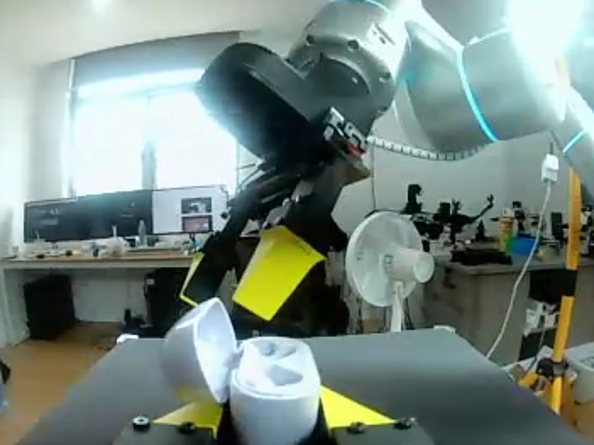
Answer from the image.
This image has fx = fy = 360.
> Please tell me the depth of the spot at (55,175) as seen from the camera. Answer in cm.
About 268.4 centimeters
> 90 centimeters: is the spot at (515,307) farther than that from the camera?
Yes
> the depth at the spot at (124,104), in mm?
About 2852 millimeters
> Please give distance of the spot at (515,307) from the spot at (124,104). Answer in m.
About 3.319 meters
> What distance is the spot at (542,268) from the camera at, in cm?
About 144.1 centimeters
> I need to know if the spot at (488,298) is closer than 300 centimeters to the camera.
Yes
